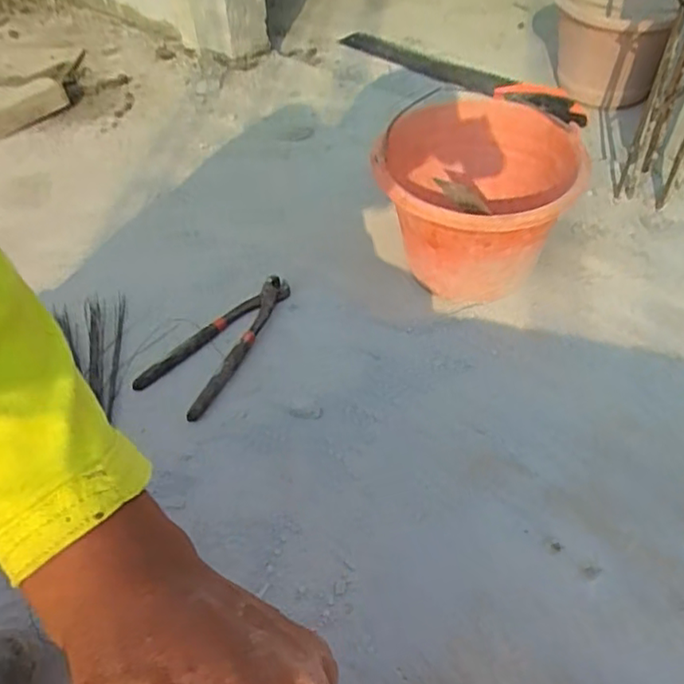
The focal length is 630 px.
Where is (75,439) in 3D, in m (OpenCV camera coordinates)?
(-0.096, 0.036, 0.234)

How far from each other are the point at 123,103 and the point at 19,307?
1.215 m

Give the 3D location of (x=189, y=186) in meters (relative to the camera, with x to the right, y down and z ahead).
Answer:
(-0.232, -0.236, 1.019)

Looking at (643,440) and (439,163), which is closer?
(643,440)

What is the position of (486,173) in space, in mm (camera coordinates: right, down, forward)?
(189, -216, 830)

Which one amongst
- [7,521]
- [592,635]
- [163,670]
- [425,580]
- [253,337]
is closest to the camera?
[163,670]

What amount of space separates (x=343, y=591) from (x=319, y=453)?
15.0 cm

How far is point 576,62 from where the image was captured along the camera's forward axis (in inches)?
41.88

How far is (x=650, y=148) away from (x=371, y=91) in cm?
51.2

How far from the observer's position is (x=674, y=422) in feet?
2.066

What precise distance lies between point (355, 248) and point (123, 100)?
28.55 inches

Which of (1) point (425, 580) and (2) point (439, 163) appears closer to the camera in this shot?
(1) point (425, 580)

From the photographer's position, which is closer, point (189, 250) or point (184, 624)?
point (184, 624)

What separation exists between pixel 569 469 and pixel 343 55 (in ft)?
3.393

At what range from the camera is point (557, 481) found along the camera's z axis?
1.970 ft

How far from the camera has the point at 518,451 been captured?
0.627 meters

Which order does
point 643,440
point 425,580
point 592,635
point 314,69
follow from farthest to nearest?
point 314,69, point 643,440, point 425,580, point 592,635

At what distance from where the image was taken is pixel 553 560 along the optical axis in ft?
1.794

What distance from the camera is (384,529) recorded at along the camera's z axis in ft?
1.922

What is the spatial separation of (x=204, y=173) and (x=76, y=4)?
1099mm

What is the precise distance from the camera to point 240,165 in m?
1.030

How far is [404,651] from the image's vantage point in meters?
0.505

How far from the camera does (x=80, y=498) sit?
8.77 inches
